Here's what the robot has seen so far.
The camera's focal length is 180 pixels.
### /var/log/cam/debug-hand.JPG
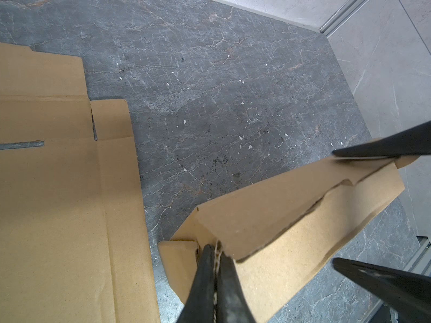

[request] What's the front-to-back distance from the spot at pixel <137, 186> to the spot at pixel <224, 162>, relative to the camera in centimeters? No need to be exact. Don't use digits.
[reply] Seven centimetres.
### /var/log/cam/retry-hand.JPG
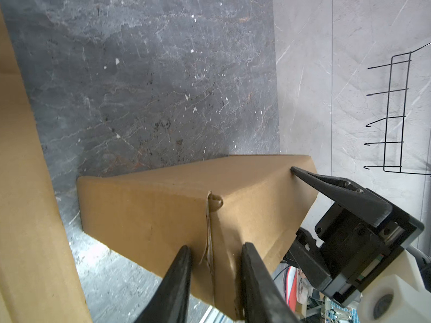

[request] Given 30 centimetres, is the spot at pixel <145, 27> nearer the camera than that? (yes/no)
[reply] Yes.
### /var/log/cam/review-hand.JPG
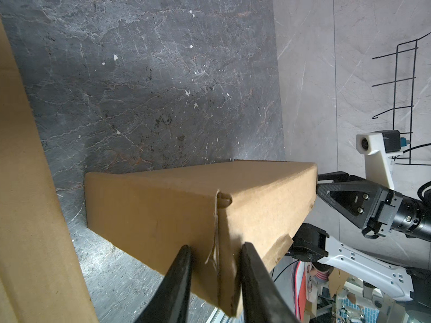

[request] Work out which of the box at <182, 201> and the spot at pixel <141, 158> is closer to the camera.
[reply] The box at <182, 201>.
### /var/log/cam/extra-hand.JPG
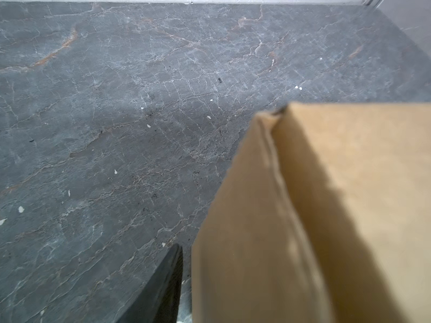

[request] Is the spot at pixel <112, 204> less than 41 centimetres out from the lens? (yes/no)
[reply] Yes.
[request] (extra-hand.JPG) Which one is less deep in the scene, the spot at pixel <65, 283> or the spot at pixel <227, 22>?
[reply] The spot at pixel <65, 283>.
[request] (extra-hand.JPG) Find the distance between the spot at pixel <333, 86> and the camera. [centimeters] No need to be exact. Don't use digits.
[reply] Thirty-one centimetres.
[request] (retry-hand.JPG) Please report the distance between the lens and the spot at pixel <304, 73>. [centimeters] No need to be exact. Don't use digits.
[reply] Sixty-seven centimetres.
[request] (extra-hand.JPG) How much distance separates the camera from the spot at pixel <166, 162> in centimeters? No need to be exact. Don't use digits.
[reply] Nineteen centimetres.
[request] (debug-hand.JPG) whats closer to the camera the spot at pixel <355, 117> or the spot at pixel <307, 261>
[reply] The spot at pixel <307, 261>.
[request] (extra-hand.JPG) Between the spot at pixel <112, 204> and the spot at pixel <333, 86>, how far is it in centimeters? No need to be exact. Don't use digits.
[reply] Thirty-seven centimetres.
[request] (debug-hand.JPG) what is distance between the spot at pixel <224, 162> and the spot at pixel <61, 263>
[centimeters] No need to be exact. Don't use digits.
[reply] Twenty-four centimetres.
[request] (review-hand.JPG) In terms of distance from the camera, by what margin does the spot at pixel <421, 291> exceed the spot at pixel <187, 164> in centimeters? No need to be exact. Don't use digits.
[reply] Fourteen centimetres.
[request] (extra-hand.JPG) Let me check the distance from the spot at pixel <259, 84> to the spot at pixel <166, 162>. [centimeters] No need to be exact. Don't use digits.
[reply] Eighteen centimetres.
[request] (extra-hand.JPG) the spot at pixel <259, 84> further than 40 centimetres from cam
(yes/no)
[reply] No.
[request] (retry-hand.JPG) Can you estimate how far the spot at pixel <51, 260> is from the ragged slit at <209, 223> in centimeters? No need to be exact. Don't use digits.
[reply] Sixteen centimetres.
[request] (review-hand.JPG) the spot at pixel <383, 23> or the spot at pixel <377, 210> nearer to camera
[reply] The spot at pixel <377, 210>.
